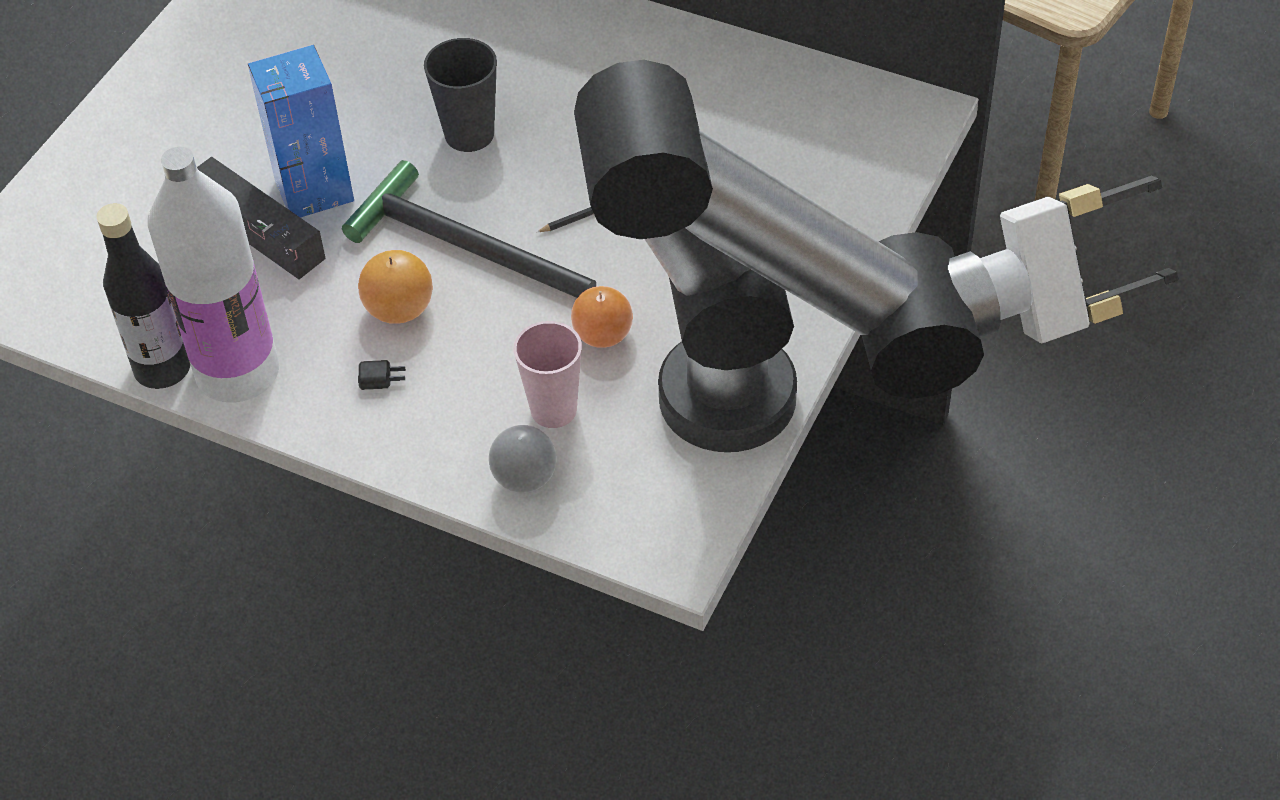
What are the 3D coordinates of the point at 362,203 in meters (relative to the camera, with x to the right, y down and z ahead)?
(-0.303, -0.214, 2.332)

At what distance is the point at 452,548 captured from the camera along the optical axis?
281.0 centimetres

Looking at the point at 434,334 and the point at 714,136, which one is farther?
the point at 714,136

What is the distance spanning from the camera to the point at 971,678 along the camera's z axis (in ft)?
8.746

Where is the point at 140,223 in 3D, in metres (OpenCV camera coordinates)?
(-0.550, -0.194, 2.354)

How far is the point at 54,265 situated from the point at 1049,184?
4.439 feet

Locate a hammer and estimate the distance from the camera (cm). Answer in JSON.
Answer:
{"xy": [454, 233], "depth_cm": 229.9}

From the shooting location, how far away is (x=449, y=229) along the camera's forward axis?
2.302m

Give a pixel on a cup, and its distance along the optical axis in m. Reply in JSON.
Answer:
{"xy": [550, 371], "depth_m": 2.078}

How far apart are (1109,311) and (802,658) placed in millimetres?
792

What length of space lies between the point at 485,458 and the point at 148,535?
86.4 cm

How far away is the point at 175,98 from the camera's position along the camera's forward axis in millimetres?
2474

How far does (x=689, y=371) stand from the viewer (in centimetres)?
212.1

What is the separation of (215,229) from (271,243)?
0.891 feet

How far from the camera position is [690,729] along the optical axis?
2633mm

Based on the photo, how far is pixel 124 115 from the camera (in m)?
2.459

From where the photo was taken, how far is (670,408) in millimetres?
2131

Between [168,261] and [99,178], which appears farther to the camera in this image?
[99,178]

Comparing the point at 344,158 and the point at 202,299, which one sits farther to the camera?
the point at 344,158
